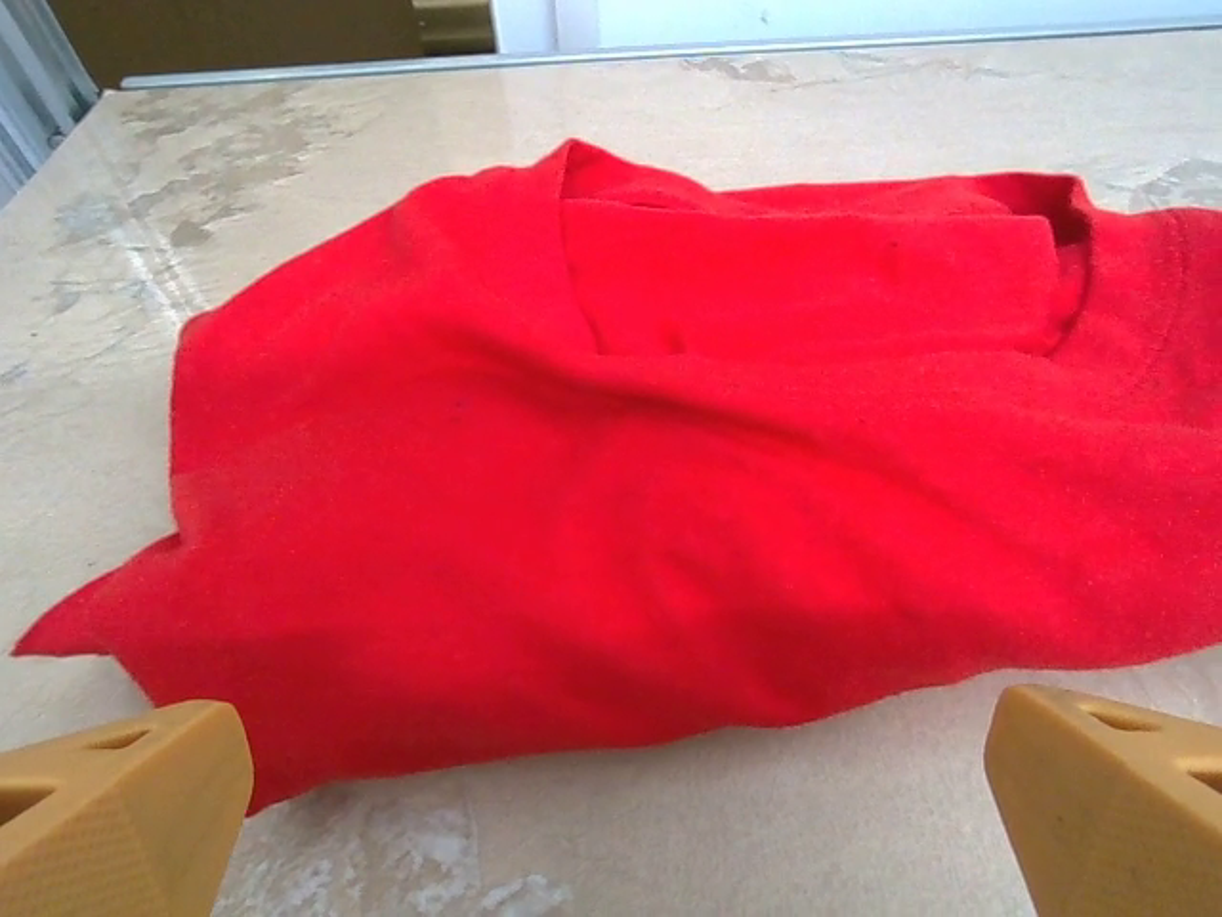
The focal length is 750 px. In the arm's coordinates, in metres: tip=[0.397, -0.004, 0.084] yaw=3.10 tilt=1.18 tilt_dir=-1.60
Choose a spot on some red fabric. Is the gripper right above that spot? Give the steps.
Red fabric: pixel (596, 449)
Going straight down, the gripper lands at: (624, 857)
Error right in the image ≈ -0.003 m
Error up in the image ≈ 0.063 m
Image right, in the arm's axes = (cos(yaw), sin(yaw)) = (cos(3.10), sin(3.10)) = (-0.999, 0.042)
Image up, in the arm's axes = (-sin(yaw), cos(yaw)) = (-0.042, -0.999)
Move = error right · image right + error up · image up = -0.003 · (-0.999, 0.042) + 0.063 · (-0.042, -0.999) = (0.000, -0.063) m
Goal = tip + move = (0.397, -0.004) + (0.000, -0.063) = (0.397, -0.067) m
Distance to move = √(0.000² + (-0.063)²) = 0.063 m
Lined up (within 0.02 m)? 0.063 ≥ 0.02, so no
